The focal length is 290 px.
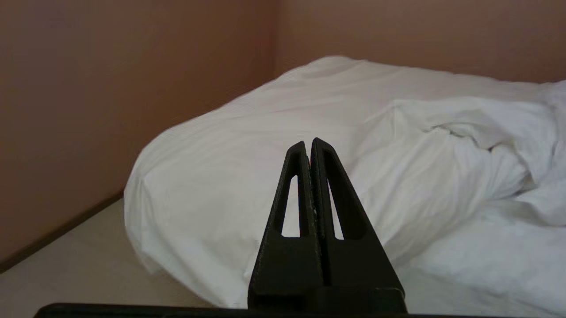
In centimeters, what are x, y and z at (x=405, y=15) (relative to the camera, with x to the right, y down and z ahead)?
(98.4, -117.7, 227.6)

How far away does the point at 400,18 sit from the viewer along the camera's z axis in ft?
7.552

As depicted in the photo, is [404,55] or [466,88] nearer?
[466,88]

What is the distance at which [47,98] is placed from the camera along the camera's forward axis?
1052 millimetres

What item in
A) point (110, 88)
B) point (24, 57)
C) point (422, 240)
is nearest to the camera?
point (422, 240)

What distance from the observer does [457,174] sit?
49.1 centimetres

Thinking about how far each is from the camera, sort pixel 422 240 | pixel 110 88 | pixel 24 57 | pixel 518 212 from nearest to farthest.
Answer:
pixel 422 240, pixel 518 212, pixel 24 57, pixel 110 88

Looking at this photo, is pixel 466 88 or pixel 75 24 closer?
pixel 75 24

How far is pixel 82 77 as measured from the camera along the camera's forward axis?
1150mm

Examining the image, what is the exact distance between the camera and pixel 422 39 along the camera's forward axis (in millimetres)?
2316

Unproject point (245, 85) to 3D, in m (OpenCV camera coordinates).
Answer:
(-0.306, -0.641, 2.374)

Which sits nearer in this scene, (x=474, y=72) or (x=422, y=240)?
(x=422, y=240)

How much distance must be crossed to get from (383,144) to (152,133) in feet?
4.520

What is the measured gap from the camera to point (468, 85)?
4.785 feet

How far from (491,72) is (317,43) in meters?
1.438

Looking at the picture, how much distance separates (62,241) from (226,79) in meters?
1.411

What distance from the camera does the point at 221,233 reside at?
0.508m

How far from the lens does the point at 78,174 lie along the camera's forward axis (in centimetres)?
122.7

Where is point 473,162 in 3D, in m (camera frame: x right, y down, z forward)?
(0.354, 0.000, 0.527)

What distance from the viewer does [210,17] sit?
178.5cm

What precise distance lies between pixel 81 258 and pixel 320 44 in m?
2.384

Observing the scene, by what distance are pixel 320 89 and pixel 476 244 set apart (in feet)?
2.419

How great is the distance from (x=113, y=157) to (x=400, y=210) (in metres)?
1.368
